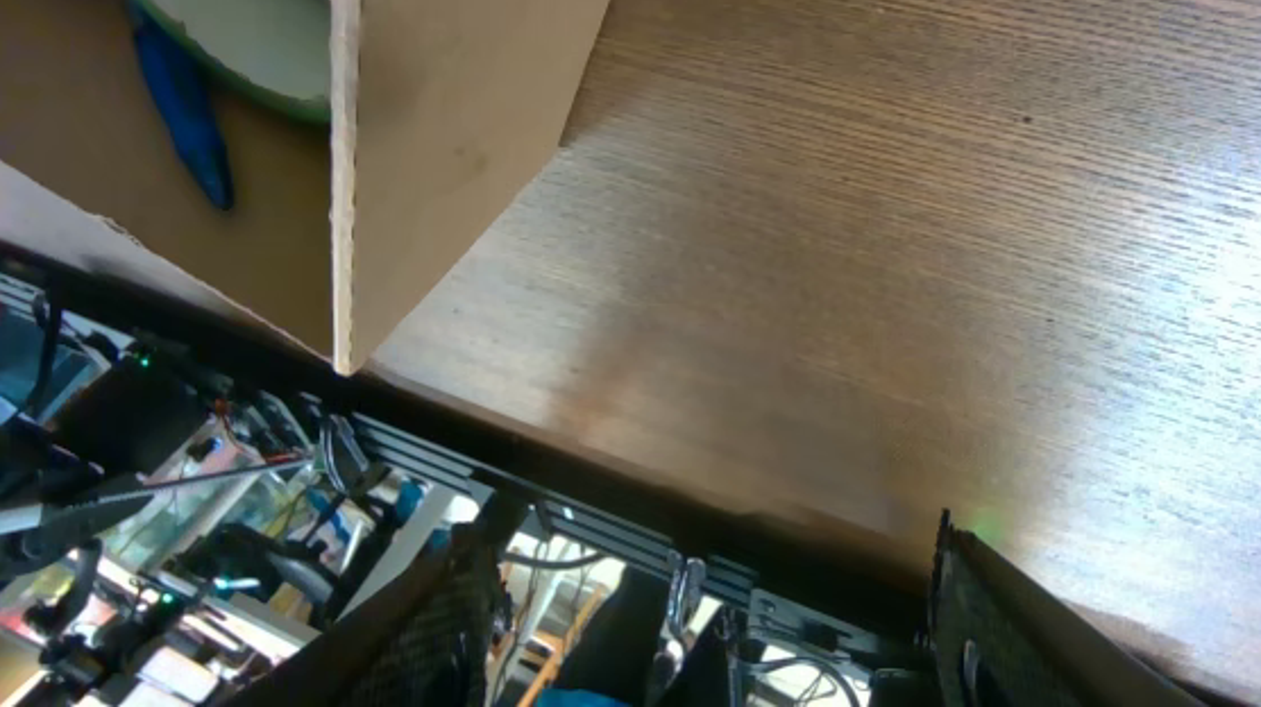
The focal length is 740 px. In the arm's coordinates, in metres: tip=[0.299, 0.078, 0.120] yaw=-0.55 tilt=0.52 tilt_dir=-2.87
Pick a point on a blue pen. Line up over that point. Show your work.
Blue pen: at (171, 71)
Where the gripper would land: (913, 85)
Error right in the picture ≈ -0.184 m
Error up in the picture ≈ -0.004 m
Picture right, in the arm's axes = (cos(yaw), sin(yaw)) = (cos(-0.55), sin(-0.55)) = (0.853, -0.523)
Picture up, in the arm's axes = (-sin(yaw), cos(yaw)) = (0.523, 0.853)
Move = error right × picture right + error up × picture up = -0.184 × (0.853, -0.523) + (-0.004) × (0.523, 0.853) = (-0.159, 0.093) m
New position = tip + move = (0.299, 0.078) + (-0.159, 0.093) = (0.140, 0.171) m
Length of the move = √((-0.159)² + 0.093²) = 0.184 m
Already lined up (within 0.02 m)? 0.184 ≥ 0.02, so no
